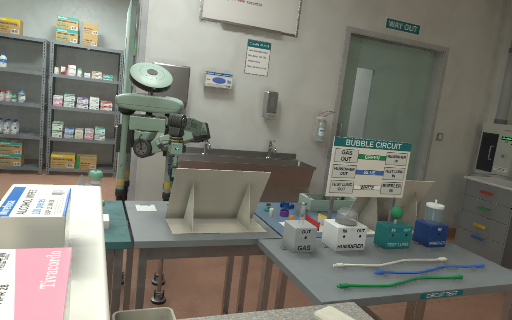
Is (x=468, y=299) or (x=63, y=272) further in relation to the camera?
(x=468, y=299)

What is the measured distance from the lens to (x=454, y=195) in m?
4.714

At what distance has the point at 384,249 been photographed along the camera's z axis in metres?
1.753

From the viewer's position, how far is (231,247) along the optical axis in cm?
169.8

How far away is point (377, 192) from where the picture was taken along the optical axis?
1841 millimetres

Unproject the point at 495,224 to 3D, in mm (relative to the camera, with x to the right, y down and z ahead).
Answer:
(2186, 589, 3677)

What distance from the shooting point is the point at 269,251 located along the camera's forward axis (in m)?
1.583

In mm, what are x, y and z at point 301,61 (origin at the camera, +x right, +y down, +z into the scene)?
(415, -899, 3677)

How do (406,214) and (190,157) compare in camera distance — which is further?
(190,157)

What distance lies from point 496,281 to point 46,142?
5869 mm

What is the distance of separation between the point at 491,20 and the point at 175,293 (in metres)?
4.309

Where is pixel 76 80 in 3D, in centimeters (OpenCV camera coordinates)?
(-259.2, -114.8, 581.7)

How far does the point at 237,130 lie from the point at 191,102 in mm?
479

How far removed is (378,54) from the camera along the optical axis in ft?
13.431

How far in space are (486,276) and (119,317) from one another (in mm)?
1431

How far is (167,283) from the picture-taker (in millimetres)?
2884

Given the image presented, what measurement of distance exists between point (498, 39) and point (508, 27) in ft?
0.493

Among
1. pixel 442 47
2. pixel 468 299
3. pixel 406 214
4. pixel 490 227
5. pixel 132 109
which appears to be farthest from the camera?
pixel 442 47

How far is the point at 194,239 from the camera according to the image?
1.602 meters

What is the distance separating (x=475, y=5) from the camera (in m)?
4.299

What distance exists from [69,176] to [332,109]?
149.23 inches

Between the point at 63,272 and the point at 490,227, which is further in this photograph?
the point at 490,227

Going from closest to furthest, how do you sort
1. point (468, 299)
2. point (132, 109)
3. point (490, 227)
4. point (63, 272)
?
point (63, 272), point (132, 109), point (468, 299), point (490, 227)
